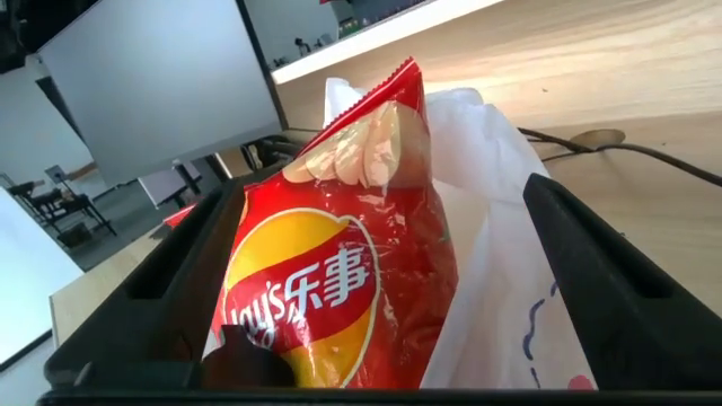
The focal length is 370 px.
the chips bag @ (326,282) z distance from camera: 14.2cm.
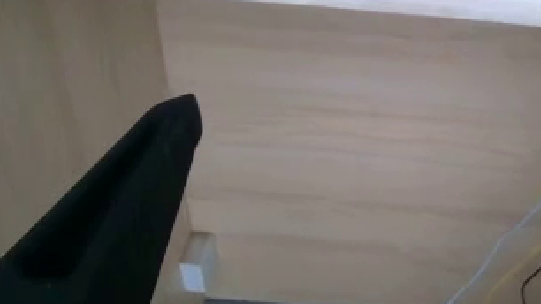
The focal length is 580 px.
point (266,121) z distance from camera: 91.7cm.
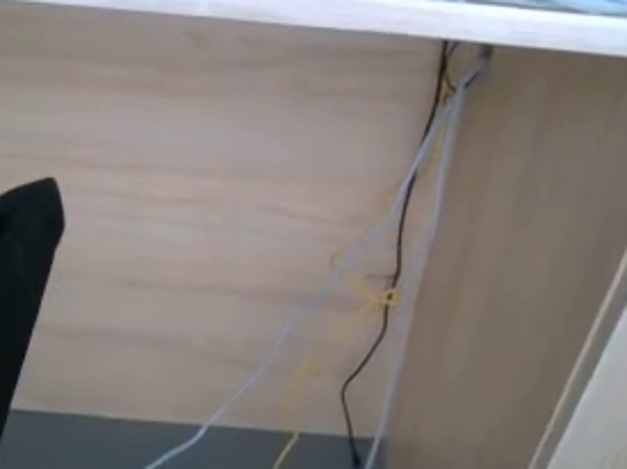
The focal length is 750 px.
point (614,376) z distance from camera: 49.4cm.
